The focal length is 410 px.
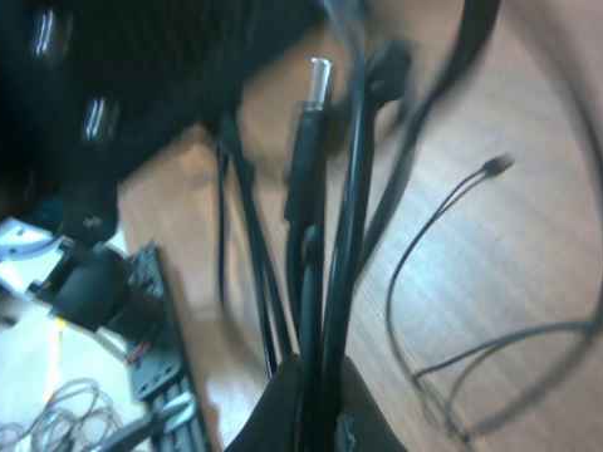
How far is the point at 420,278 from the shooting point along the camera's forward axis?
0.421 m

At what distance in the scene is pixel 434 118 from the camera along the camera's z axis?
54.7 cm

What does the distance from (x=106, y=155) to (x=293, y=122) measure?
599 mm

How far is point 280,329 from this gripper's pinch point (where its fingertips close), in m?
0.371

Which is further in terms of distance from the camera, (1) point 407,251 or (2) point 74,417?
(2) point 74,417

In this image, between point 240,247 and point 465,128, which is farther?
point 240,247

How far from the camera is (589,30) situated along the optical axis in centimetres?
51.4

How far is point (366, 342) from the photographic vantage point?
408 millimetres

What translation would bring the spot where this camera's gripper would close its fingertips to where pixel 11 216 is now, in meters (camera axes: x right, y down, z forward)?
(-0.088, -0.037, 0.027)

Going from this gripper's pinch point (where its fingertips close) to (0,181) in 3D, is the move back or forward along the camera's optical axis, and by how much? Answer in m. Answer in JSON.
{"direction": "forward", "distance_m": 0.019}

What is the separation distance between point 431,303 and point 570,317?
12.0 cm

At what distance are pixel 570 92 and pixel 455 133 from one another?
0.460 feet

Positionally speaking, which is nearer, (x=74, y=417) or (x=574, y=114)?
(x=574, y=114)

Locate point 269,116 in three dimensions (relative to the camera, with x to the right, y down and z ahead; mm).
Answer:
(-56, -195, 726)

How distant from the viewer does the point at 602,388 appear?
0.301 m

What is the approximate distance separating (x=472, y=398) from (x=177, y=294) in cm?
39.5

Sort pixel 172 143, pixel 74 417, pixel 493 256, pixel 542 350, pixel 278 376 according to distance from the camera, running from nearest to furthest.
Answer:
pixel 278 376 < pixel 172 143 < pixel 542 350 < pixel 493 256 < pixel 74 417

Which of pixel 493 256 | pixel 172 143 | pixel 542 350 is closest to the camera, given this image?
pixel 172 143

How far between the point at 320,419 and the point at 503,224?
1.289 feet

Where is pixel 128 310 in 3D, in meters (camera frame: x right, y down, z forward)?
(-0.198, 0.098, 0.476)

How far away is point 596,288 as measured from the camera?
341 millimetres

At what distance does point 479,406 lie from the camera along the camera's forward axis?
1.087 feet

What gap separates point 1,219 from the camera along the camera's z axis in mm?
118

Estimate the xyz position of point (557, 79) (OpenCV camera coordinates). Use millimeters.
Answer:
(319, -183, 490)

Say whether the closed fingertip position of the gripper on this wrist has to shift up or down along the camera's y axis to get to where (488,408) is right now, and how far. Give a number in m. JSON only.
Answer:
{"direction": "down", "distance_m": 0.116}

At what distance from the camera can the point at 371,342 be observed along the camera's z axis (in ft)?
1.330
